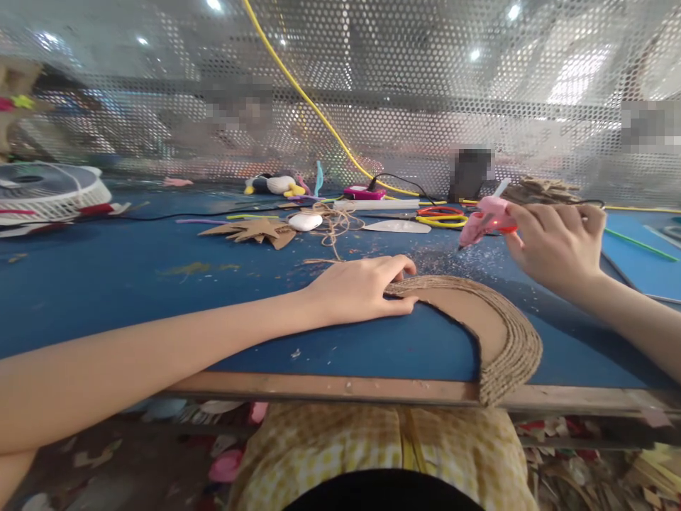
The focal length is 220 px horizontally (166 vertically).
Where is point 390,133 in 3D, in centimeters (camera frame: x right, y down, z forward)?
(11.6, -37.9, 50.6)

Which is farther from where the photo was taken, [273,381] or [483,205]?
[483,205]

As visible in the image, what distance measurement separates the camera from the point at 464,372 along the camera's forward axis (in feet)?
0.606

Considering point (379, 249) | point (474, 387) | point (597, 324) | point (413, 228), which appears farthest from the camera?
point (413, 228)

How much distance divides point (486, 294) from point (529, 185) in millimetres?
367

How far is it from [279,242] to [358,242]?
12.8cm

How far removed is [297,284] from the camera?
1.025 ft

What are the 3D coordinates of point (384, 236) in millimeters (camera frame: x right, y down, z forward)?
(82, -48, 405)

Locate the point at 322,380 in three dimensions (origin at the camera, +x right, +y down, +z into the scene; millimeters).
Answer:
(-14, 144, 202)

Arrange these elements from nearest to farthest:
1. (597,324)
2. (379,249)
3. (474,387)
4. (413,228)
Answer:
(474,387), (597,324), (379,249), (413,228)

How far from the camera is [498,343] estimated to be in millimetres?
193

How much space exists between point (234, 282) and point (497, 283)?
35.4 centimetres

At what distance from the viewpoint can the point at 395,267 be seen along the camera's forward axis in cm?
23.2

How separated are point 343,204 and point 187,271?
30.9 cm

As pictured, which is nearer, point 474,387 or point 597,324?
point 474,387

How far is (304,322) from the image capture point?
0.725ft

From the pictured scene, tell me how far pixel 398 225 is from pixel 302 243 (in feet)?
0.602

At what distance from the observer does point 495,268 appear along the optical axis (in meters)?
0.303

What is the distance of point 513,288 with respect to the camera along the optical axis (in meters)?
0.263

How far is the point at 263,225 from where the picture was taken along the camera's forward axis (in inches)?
16.57

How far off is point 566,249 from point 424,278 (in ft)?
0.537

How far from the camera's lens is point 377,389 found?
0.618 ft

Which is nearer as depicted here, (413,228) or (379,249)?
(379,249)
